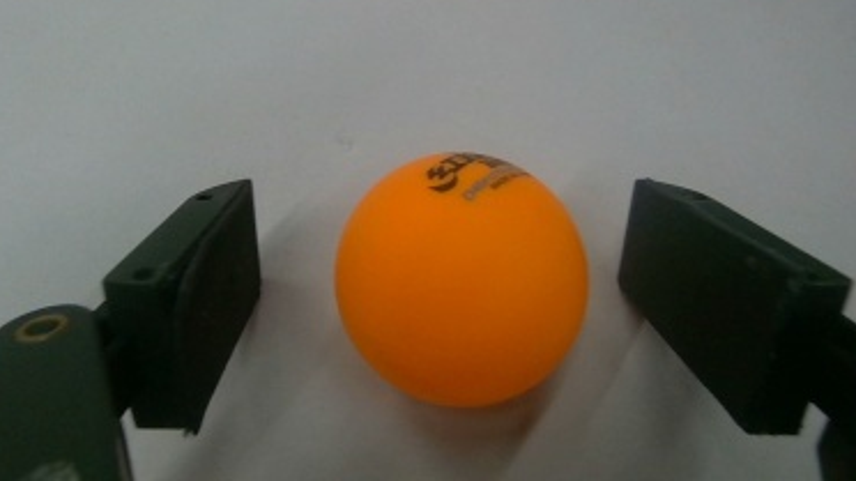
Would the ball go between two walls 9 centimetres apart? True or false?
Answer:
True
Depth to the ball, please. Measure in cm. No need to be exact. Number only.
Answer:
7
